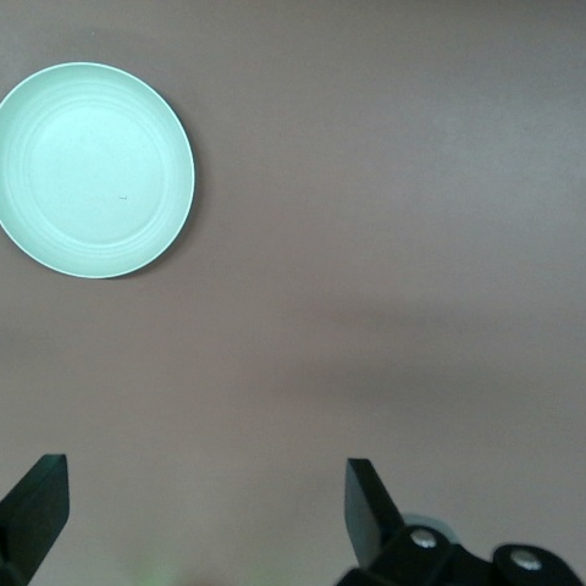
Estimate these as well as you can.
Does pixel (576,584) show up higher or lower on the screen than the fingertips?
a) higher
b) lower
b)
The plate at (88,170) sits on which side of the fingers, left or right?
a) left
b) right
a)
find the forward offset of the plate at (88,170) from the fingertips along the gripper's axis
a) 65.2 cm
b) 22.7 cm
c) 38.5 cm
c)
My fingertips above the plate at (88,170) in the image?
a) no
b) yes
a)
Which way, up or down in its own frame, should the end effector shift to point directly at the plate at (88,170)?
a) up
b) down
a)
